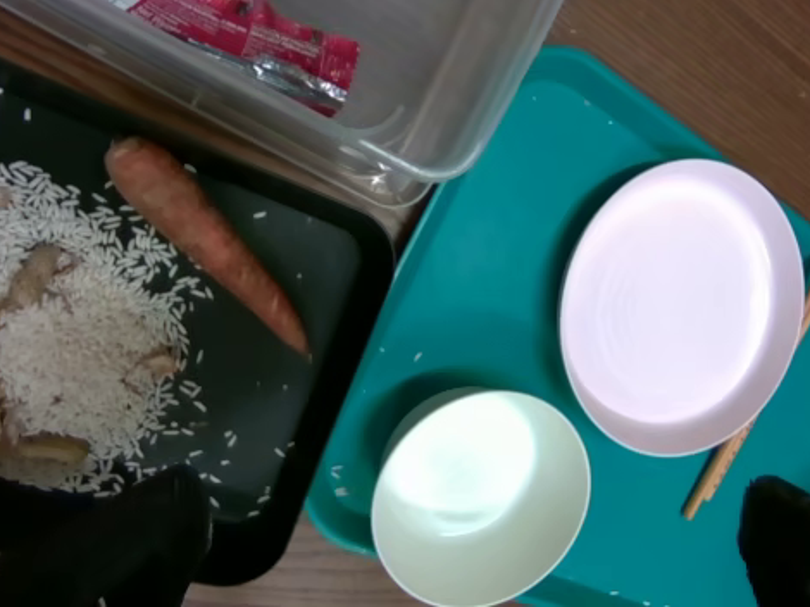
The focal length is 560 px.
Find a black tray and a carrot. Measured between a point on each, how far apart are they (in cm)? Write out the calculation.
Black tray: pixel (314, 238), depth ≈ 28.5 cm
Carrot: pixel (154, 183), depth ≈ 23.9 cm
Difference across the image ≈ 5.9 cm
Depth difference = 28.5 − 23.9 = 4.6 cm
Straight-line distance = √(difference across the image² + depth difference²) = √(5.9² + 4.6²) = 7.5 cm
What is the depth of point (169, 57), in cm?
23.7
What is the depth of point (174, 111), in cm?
25.8
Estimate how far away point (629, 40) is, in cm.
33.3
